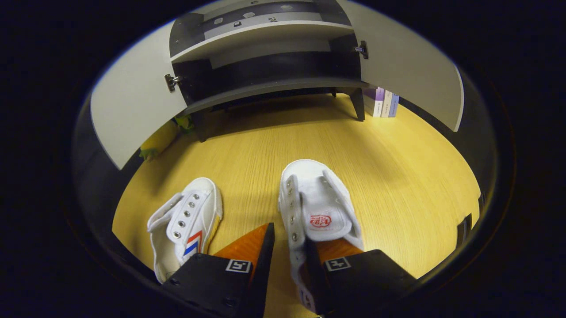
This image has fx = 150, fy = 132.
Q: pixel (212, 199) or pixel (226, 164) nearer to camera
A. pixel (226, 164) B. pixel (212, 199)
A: B. pixel (212, 199)
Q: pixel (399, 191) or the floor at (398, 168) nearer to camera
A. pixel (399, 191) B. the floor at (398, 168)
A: A. pixel (399, 191)
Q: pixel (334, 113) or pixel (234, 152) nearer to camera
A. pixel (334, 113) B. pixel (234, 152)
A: B. pixel (234, 152)
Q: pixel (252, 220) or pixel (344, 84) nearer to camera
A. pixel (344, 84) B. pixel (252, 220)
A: B. pixel (252, 220)
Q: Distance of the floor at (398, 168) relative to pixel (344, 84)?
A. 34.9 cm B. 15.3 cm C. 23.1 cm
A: C. 23.1 cm
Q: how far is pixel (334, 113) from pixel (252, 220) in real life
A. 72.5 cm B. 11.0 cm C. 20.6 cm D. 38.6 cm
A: D. 38.6 cm
